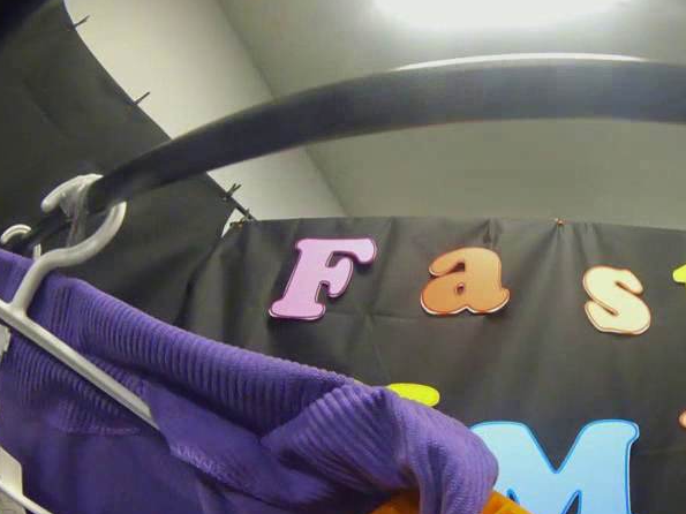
As the crow flies, the surface at (485, 175) to the surface at (620, 202) is 3.0 feet.
The depth of the surface at (491, 141) is 6.2 feet.
As the crow flies, the surface at (549, 438) to the surface at (553, 385) is 0.4 feet.
Of the surface at (553, 385) and the surface at (535, 151), the one nearer the lens is the surface at (553, 385).
